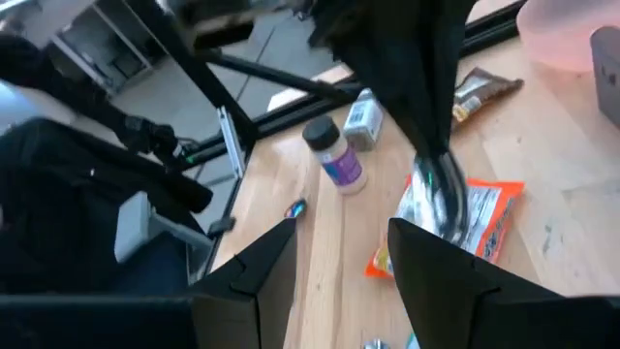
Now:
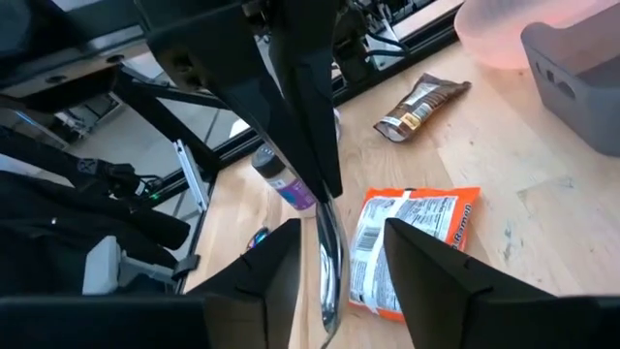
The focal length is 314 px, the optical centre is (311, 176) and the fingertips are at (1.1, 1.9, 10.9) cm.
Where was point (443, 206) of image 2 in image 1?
[486, 196]
